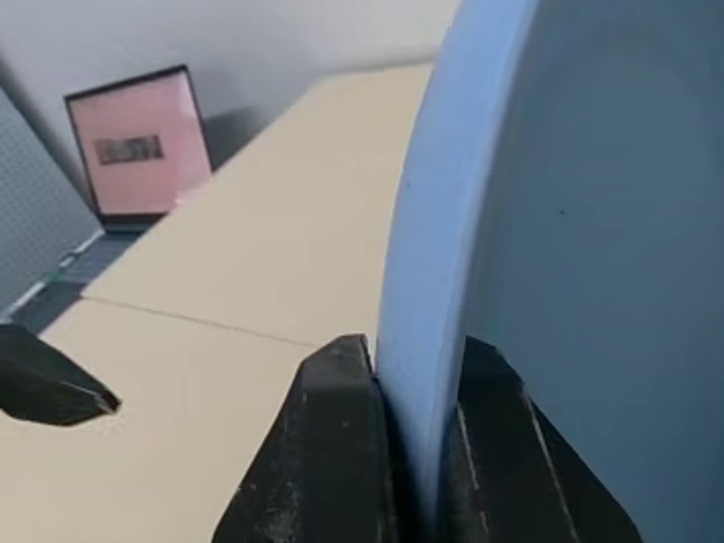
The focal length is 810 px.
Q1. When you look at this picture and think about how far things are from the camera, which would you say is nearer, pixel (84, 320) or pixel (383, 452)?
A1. Pixel (383, 452).

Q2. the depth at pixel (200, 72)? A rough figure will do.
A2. About 96 centimetres.

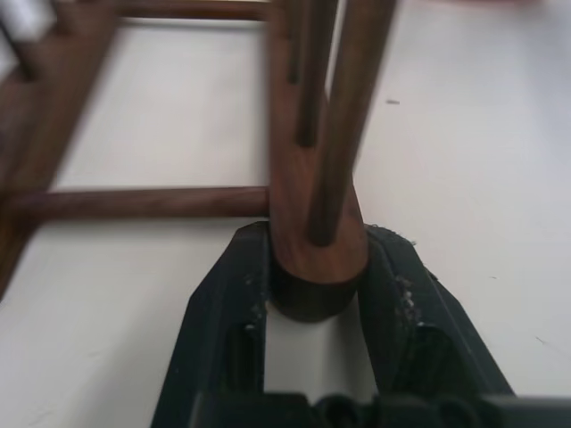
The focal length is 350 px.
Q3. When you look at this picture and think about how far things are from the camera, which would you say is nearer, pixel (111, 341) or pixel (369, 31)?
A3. Pixel (369, 31).

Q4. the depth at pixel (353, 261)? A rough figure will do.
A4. About 8 centimetres.

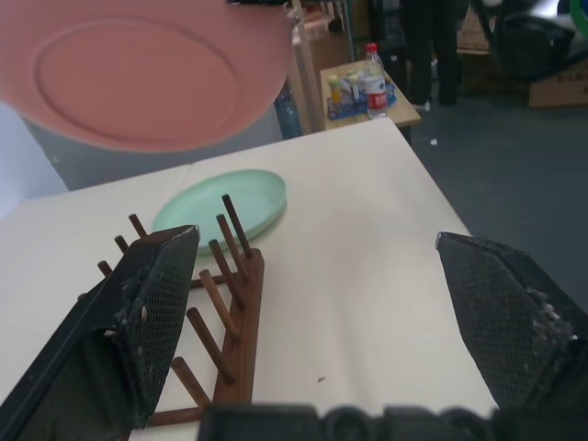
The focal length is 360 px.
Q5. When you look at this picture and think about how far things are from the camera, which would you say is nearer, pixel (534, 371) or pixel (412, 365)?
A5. Pixel (534, 371).

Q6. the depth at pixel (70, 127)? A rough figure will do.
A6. About 21 centimetres.

